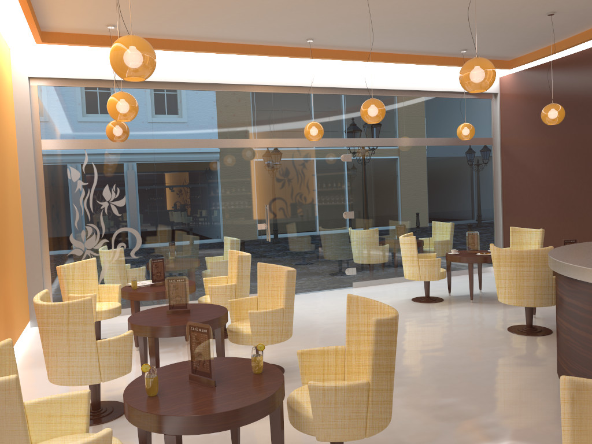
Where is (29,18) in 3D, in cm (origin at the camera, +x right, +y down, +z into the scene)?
(-307, -234, 590)

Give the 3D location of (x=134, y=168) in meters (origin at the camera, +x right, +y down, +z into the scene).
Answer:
(-2.43, -0.81, 7.73)

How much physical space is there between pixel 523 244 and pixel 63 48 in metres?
7.54

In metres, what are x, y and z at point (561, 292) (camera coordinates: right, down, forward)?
(2.09, 0.55, 4.03)

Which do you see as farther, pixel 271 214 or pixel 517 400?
pixel 271 214

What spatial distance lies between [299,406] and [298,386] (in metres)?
1.61

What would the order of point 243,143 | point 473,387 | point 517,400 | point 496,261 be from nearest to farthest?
point 517,400 < point 473,387 < point 496,261 < point 243,143

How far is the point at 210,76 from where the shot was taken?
800 cm

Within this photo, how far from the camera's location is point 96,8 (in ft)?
19.9

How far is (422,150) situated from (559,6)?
3.37m

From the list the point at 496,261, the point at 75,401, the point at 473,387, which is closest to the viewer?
the point at 75,401

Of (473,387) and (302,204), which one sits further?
(302,204)

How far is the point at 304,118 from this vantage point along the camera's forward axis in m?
8.67

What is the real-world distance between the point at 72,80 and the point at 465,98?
272 inches

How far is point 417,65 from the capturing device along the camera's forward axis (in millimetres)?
9051

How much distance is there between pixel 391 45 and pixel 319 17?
189 centimetres

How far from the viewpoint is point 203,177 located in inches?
319

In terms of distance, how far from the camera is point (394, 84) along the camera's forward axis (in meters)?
9.16

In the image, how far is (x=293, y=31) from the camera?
23.8 feet

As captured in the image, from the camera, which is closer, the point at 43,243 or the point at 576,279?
the point at 576,279

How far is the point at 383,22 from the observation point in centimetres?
705

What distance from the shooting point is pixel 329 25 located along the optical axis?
7.04 m

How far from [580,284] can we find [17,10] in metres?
6.19
